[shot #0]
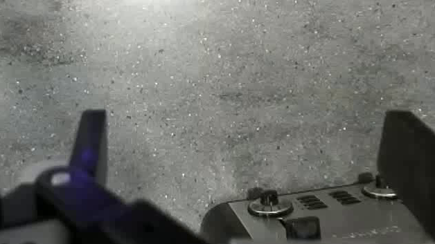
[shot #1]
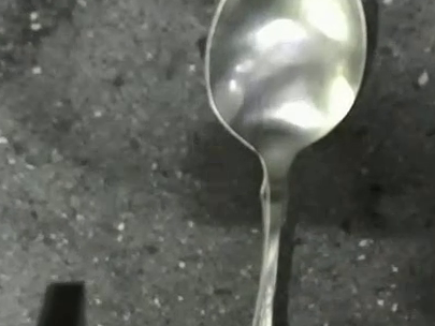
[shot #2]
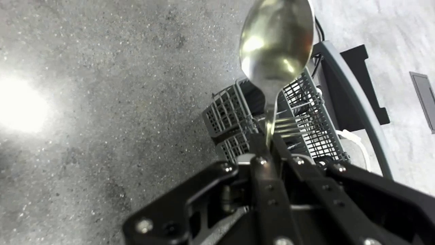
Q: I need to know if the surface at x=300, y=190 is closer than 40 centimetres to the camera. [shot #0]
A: No
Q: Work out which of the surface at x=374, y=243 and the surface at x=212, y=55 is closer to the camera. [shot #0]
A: The surface at x=374, y=243
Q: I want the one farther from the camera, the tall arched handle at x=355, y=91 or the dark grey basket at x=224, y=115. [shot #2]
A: The dark grey basket
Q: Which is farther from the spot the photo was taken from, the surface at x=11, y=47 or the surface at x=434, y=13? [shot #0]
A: The surface at x=434, y=13
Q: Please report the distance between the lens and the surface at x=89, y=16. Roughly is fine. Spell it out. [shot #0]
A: Fifty-seven centimetres
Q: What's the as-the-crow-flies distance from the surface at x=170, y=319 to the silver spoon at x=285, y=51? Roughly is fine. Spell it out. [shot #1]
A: Nine centimetres
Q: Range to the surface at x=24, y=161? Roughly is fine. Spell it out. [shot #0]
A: Fifty-eight centimetres
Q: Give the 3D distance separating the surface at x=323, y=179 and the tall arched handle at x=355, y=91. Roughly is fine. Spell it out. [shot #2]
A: Twenty-one centimetres
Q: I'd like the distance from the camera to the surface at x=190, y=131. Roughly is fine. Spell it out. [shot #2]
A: Forty centimetres
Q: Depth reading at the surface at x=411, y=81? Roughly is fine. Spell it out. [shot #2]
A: Eighty-six centimetres
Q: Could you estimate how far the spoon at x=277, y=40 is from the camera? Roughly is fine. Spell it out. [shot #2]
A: Fourteen centimetres
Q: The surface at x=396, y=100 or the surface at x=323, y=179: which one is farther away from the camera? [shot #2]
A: The surface at x=396, y=100
